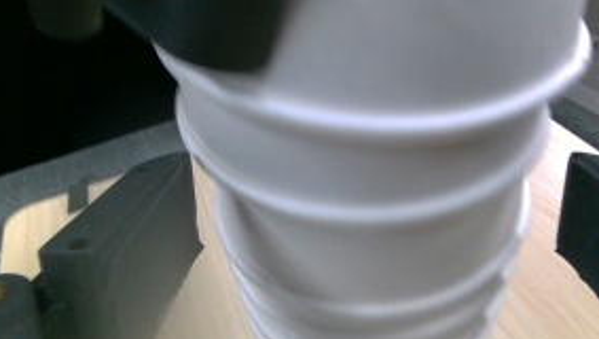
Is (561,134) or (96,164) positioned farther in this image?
(96,164)

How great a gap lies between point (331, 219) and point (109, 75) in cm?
141.0

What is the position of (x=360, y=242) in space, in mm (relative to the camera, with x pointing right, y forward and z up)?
(10, 76, -12)

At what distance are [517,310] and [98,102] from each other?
132.4 cm

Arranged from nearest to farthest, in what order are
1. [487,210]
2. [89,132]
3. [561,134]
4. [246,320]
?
[487,210] → [246,320] → [561,134] → [89,132]

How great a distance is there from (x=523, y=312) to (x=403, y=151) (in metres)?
0.35

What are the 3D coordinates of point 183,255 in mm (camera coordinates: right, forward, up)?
(-22, 90, -16)

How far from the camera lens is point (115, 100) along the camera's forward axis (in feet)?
4.60

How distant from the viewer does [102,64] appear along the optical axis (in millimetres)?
1313

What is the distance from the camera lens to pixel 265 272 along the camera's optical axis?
9.0cm

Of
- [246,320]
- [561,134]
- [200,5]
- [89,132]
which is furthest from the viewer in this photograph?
[89,132]

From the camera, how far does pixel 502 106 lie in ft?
0.20

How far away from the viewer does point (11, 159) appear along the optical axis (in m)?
1.42

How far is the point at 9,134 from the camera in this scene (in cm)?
136.7

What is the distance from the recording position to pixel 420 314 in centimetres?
9.0

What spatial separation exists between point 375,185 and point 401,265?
0.068 feet

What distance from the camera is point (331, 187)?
0.266ft

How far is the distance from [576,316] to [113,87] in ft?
4.35

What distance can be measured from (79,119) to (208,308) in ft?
3.92

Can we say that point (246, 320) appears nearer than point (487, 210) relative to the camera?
No

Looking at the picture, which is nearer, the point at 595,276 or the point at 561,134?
the point at 595,276

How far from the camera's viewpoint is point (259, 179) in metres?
0.07

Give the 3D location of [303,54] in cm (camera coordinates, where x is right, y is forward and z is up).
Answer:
(0.1, 6.8, 1.7)
